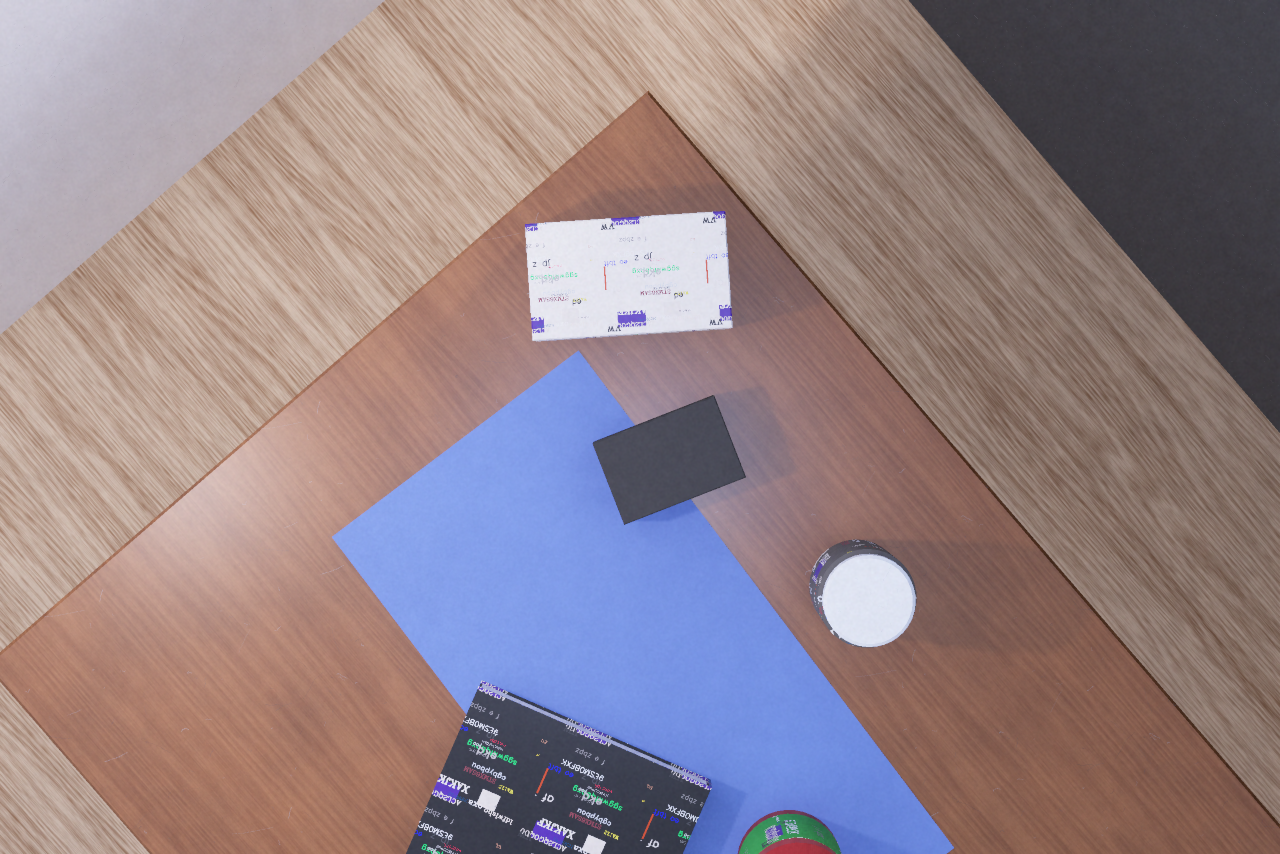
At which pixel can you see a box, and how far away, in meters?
(628, 276), 1.629 meters

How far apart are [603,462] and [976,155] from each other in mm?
963

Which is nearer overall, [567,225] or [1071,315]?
[567,225]

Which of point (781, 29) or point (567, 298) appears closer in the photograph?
point (567, 298)

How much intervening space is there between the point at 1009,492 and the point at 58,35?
1108 millimetres

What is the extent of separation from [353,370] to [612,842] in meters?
0.346

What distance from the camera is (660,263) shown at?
162.8 cm

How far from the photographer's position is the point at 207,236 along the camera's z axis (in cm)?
252.1

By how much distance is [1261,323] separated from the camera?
2.223 meters

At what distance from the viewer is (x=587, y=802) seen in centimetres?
167.8

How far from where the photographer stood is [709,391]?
5.590 feet

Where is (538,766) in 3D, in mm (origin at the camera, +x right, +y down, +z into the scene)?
(-65, 216, 1677)

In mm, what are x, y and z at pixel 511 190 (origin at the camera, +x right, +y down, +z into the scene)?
(-123, -226, 2519)

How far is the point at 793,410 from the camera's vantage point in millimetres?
1704

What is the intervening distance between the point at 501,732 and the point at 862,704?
235mm

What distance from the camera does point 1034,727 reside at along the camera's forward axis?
5.605 ft

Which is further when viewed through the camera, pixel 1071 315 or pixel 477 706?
pixel 1071 315

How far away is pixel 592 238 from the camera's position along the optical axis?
1628 mm
